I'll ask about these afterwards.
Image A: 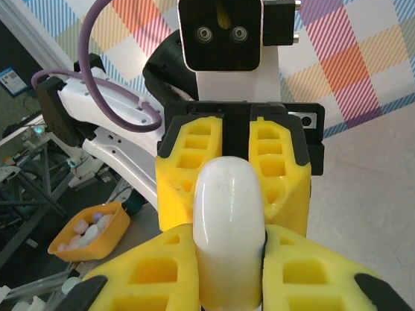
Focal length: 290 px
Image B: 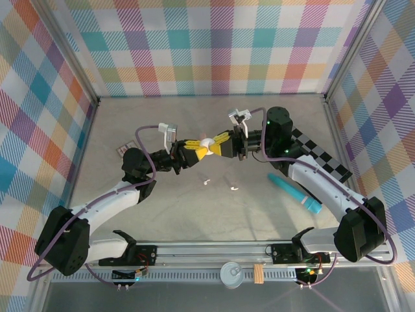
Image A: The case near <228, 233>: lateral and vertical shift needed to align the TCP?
left by 0.0 cm, then up by 1.8 cm

